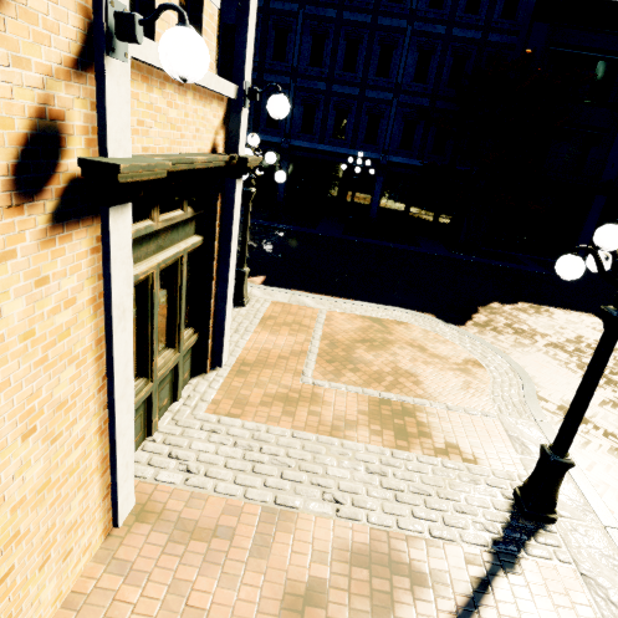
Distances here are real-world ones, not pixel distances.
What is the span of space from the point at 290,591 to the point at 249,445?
71.1 inches

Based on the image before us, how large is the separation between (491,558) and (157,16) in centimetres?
552

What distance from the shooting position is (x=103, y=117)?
2568 mm

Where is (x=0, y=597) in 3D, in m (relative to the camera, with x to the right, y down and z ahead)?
(-1.92, 1.80, 2.63)

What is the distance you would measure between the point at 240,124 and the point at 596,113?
19.7 meters

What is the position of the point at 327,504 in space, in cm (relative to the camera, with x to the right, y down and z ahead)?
(22, 216, 452)

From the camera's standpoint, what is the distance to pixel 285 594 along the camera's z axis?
11.9 feet

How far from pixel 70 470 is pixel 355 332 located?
635cm

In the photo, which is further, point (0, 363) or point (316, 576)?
point (316, 576)

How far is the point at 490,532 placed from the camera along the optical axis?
4.45 metres

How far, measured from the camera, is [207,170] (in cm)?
468

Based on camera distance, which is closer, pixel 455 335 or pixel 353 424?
pixel 353 424

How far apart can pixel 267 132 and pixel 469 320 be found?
1456cm

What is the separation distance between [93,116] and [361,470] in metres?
4.58

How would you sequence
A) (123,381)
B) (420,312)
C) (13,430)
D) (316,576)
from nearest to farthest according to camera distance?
(13,430)
(123,381)
(316,576)
(420,312)

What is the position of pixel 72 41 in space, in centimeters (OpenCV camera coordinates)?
(-134, -153, 225)

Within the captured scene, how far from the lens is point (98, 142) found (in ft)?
8.64

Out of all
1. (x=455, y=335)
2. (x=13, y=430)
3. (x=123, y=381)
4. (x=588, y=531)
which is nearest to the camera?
(x=13, y=430)

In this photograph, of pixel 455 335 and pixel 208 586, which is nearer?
pixel 208 586

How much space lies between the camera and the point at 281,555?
12.9 feet

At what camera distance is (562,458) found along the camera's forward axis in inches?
174

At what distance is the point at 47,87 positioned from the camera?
2148mm

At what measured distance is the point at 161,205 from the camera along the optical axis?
13.9 ft
